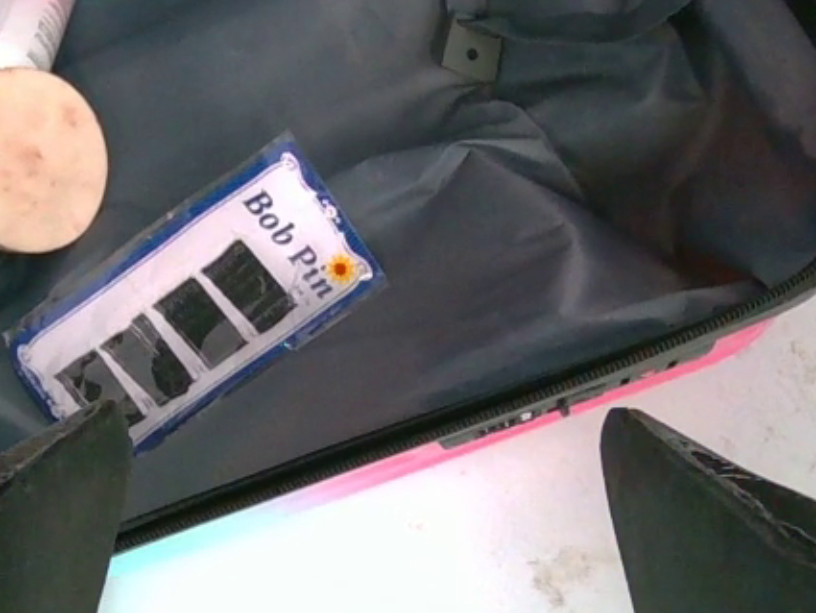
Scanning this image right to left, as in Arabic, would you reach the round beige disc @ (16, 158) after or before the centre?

after

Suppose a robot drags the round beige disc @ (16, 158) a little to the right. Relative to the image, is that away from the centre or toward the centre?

toward the centre

